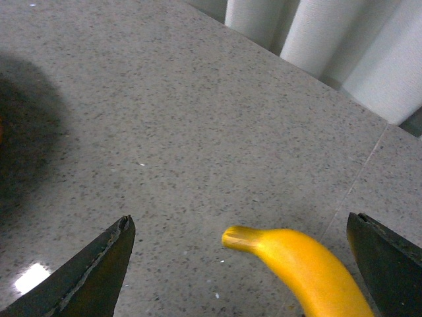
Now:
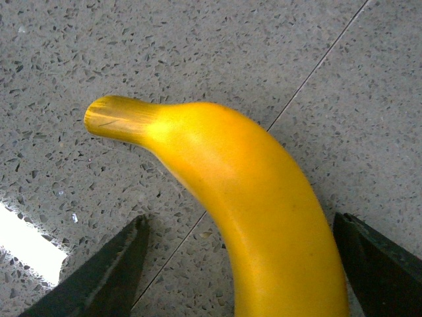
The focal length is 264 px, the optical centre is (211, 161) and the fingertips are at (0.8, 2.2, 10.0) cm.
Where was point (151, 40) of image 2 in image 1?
[248, 188]
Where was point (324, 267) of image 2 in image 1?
out of view
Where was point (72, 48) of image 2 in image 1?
[208, 197]
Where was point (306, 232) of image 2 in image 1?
[352, 304]
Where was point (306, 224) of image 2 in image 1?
[352, 299]
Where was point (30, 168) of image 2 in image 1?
[193, 266]
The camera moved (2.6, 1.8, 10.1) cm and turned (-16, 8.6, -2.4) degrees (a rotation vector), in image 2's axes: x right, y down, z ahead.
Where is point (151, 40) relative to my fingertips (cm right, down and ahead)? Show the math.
Same point in image 1: (248, 188)
Lens distortion: small
Corrected for the turn = (248, 188) rotated by (16, -8.6, 2.4) degrees = (208, 114)
Shift in y = 114 - 40 = 74 px
Pixels from centre = 114 - 161 = -47 px
Depth = (focal length · move down - pixels from centre · move ahead) / shift = (264 · 1.8 - (-47) · 10.1) / 74 = (475.2 - (-474.7)) / 74 = 949.9 / 74 = 12.8 cm
Right of the camera = (x - centre x) · depth / focal length = (151 - 211) · 12.8 / 264 = -2.9 cm
Down from the camera = (y - centre y) · depth / focal length = (40 - 161) · 12.8 / 264 = -5.9 cm
Offset = (right, down, depth) - fingertips = (-2.9, -5.9, 12.8) - (0.8, 2.2, 10.0) = (-3.7, -8.1, 2.8) cm
Between the fingers? no
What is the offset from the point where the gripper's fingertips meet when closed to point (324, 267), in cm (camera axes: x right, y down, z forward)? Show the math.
Same point in image 1: out of view, so can't triangulate
Estimated depth ≈ 8.2 cm
Right of the camera = (x - centre x) · depth / focal length = (324 - 211) · 8.2 / 264 = 3.5 cm
Down from the camera = (y - centre y) · depth / focal length = (267 - 161) · 8.2 / 264 = 3.3 cm
Offset = (right, down, depth) - fingertips = (3.5, 3.3, 8.2) - (0.8, 2.2, 10.0) = (2.7, 1.1, -1.8) cm
Between the fingers? maybe
